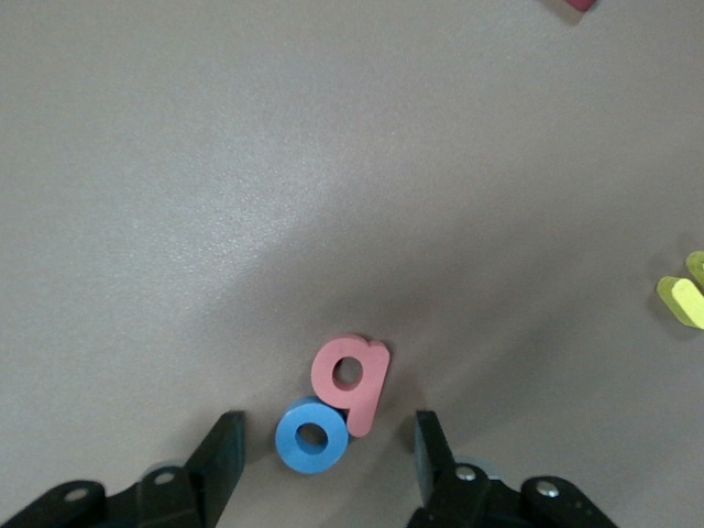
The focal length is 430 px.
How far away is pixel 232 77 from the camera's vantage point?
14.7 cm

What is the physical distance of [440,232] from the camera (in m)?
0.151

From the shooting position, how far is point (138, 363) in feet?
0.488

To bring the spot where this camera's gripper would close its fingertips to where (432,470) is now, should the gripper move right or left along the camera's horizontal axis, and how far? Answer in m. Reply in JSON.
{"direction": "right", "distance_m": 0.032}

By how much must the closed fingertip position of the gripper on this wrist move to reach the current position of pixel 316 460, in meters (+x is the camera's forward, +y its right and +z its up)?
(-0.018, -0.003, -0.004)

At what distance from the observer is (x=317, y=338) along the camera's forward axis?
0.151 metres

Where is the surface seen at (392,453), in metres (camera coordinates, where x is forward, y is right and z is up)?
(0.153, 0.013, -0.067)

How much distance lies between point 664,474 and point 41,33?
271 millimetres

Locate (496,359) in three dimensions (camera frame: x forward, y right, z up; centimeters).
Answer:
(15.3, 5.1, -3.2)

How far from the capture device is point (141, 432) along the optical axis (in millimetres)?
150

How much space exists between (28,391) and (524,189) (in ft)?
0.618

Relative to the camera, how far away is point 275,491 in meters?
0.152

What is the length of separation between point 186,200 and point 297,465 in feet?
0.326

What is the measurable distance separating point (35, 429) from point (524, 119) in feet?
0.669

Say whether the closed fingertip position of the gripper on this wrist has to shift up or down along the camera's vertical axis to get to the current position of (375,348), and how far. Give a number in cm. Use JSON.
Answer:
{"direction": "up", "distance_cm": 3.5}

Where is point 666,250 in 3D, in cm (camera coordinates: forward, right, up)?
(15.4, 11.3, 0.7)

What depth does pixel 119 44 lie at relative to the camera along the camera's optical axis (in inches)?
5.70

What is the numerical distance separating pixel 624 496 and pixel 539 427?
0.042 metres

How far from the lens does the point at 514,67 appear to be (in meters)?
0.150

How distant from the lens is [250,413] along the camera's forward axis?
5.94 inches

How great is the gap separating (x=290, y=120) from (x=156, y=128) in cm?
4.6

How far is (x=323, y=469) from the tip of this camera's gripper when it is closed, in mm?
19
